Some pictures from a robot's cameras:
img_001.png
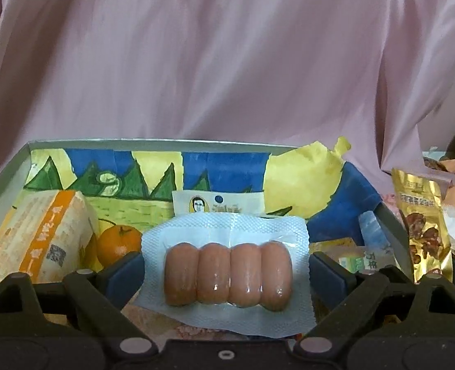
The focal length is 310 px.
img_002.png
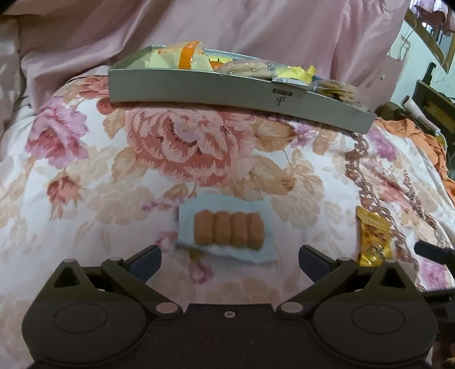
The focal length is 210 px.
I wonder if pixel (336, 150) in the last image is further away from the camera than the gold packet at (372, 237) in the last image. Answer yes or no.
yes

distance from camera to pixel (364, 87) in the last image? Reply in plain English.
Pixel (364, 87) in the last image sits about 65.9cm away.

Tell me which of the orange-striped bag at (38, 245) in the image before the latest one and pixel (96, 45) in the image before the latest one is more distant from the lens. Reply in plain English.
I think pixel (96, 45) in the image before the latest one.

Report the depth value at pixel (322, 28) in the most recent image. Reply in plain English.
41.6cm or so.

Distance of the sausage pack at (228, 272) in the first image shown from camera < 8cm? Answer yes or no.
no

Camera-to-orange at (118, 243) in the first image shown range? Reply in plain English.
19.4cm or so.

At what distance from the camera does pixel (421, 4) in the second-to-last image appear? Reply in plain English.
The camera is 38.2cm from pixel (421, 4) in the second-to-last image.

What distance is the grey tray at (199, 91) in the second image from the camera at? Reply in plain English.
The camera is 19.4cm from the grey tray at (199, 91) in the second image.

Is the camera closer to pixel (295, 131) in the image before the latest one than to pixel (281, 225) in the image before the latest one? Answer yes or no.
no

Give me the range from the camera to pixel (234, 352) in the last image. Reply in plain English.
Looks like 4.2cm.

